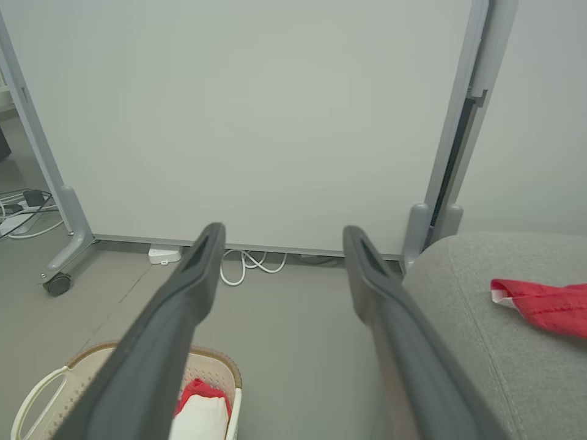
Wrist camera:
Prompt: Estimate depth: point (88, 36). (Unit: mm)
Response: Depth: 599 mm.

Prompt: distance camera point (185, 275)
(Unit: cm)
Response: Depth: 8.6 cm.

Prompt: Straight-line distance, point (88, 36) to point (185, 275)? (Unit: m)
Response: Straight line: 0.768 m.

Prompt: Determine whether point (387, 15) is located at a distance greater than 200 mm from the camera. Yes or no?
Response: yes

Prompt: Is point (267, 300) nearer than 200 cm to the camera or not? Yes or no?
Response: yes

